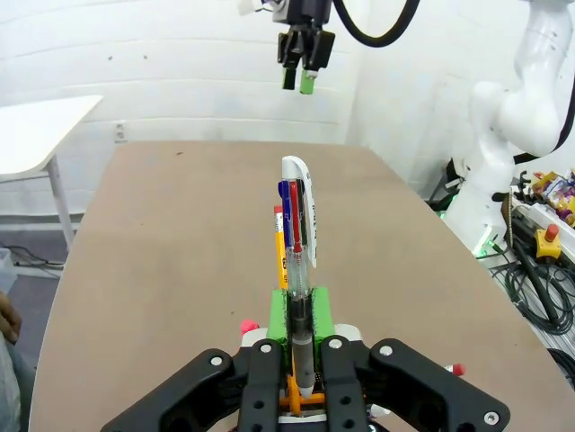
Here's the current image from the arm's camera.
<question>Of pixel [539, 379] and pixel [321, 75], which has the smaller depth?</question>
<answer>Pixel [539, 379]</answer>
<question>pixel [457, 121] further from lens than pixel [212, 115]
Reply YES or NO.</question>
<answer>YES</answer>
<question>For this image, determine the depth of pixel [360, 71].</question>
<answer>157 cm</answer>
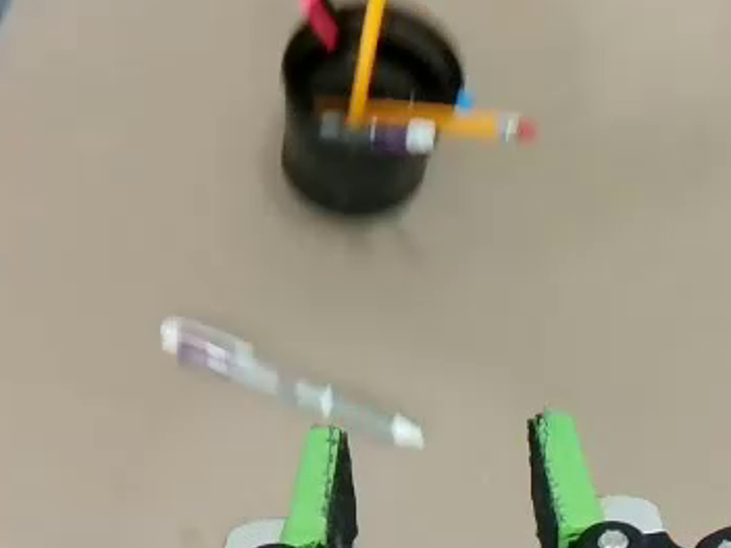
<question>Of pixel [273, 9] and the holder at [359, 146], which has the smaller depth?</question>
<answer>The holder at [359, 146]</answer>
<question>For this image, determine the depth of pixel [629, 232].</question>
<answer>43 cm</answer>
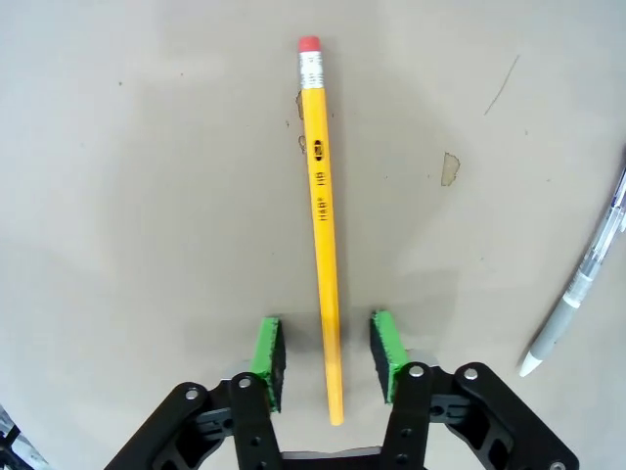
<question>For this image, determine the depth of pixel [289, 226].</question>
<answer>14 cm</answer>
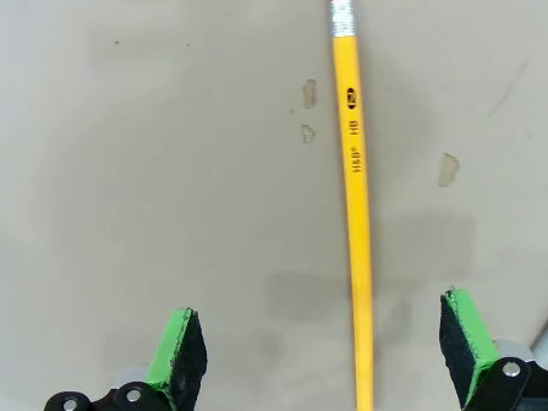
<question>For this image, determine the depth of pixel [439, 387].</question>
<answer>20 cm</answer>
